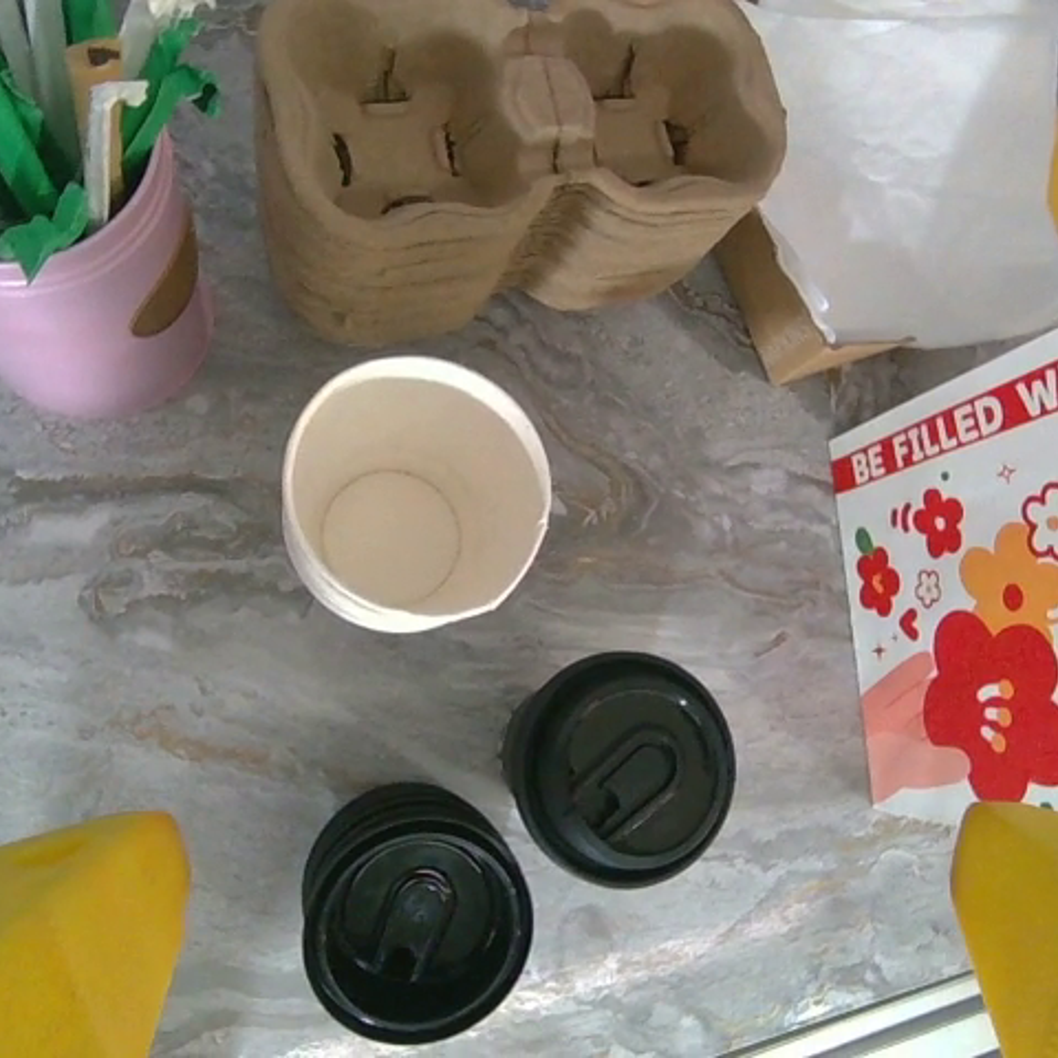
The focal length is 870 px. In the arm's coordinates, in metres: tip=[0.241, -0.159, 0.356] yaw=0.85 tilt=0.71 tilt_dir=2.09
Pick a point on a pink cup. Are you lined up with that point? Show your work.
Pink cup: at (104, 340)
Going straight down, the gripper lands at: (375, 752)
Gap right in the picture ≈ -0.117 m
Gap up in the picture ≈ 0.158 m
Picture right, in the arm's axes = (cos(yaw), sin(yaw)) = (cos(0.85), sin(0.85)) = (0.660, 0.751)
Picture up, in the arm's axes = (-sin(yaw), cos(yaw)) = (-0.751, 0.660)
Move = gap right × picture right + gap up × picture up = -0.117 × (0.660, 0.751) + 0.158 × (-0.751, 0.660) = (-0.196, 0.016) m
Target = tip + move = (0.241, -0.159) + (-0.196, 0.016) = (0.045, -0.143) m
Distance to move = √((-0.196)² + 0.016²) = 0.197 m
Lined up (within 0.02 m)? 0.197 ≥ 0.02, so no
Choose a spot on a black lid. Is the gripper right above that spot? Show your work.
Black lid: at (618, 754)
Going straight down, the gripper lands at: (375, 752)
Gap right in the picture ≈ 0.082 m
Gap up in the picture ≈ 0.003 m
Picture right, in the arm's axes = (cos(yaw), sin(yaw)) = (cos(0.85), sin(0.85)) = (0.660, 0.751)
Picture up, in the arm's axes = (-sin(yaw), cos(yaw)) = (-0.751, 0.660)
Move = gap right × picture right + gap up × picture up = 0.082 × (0.660, 0.751) + 0.003 × (-0.751, 0.660) = (0.052, 0.064) m
Target = tip + move = (0.241, -0.159) + (0.052, 0.064) = (0.293, -0.095) m
Distance to move = √(0.052² + 0.064²) = 0.082 m
Lined up (within 0.02 m)? 0.082 ≥ 0.02, so no
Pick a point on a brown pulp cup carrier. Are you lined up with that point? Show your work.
Brown pulp cup carrier: at (461, 153)
Going straight down, the gripper lands at: (375, 752)
Gap right in the picture ≈ 0.017 m
Gap up in the picture ≈ 0.245 m
Picture right, in the arm's axes = (cos(yaw), sin(yaw)) = (cos(0.85), sin(0.85)) = (0.660, 0.751)
Picture up, in the arm's axes = (-sin(yaw), cos(yaw)) = (-0.751, 0.660)
Move = gap right × picture right + gap up × picture up = 0.017 × (0.660, 0.751) + 0.245 × (-0.751, 0.660) = (-0.173, 0.174) m
Target = tip + move = (0.241, -0.159) + (-0.173, 0.174) = (0.068, 0.015) m
Distance to move = √((-0.173)² + 0.174²) = 0.245 m
Lined up (within 0.02 m)? 0.245 ≥ 0.02, so no
